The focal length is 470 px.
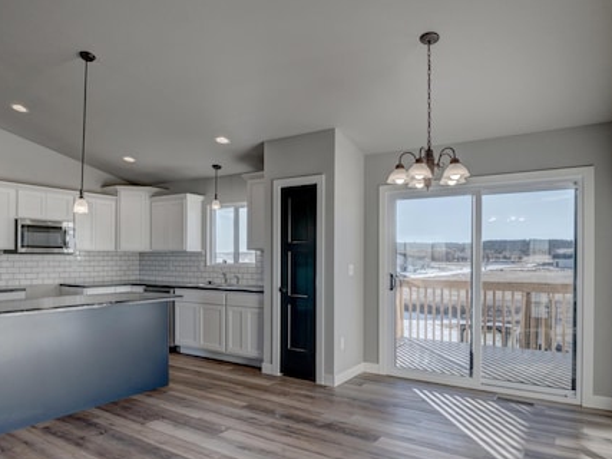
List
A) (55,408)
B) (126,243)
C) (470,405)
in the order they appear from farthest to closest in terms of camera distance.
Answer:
1. (126,243)
2. (470,405)
3. (55,408)

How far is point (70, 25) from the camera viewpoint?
3.51 meters

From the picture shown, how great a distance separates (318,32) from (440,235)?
262 centimetres

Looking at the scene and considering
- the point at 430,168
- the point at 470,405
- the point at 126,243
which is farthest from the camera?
the point at 126,243

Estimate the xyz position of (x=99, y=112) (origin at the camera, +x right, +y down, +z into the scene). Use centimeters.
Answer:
(-225, -126, 499)

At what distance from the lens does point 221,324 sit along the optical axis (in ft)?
18.9

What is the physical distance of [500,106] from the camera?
4.18 metres

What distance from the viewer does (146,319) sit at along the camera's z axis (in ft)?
14.5

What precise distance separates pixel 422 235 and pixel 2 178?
5.25 metres

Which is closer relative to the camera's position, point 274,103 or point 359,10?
point 359,10

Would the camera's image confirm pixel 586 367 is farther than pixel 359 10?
Yes

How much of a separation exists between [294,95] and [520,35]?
1.81 metres

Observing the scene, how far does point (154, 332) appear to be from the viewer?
4479mm

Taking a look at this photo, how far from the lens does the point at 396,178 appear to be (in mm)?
3014

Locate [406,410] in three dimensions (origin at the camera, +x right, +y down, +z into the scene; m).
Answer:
(0.85, 1.55, 4.01)

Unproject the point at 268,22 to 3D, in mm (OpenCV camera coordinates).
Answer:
(-267, -1415, 3294)

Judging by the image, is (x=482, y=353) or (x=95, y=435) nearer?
(x=95, y=435)

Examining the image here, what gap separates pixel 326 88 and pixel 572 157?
230cm

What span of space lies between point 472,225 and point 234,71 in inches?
110

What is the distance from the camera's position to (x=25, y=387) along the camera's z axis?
11.1 ft

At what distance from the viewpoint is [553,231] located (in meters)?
4.58

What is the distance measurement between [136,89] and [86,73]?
1.49ft

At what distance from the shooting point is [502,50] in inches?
134
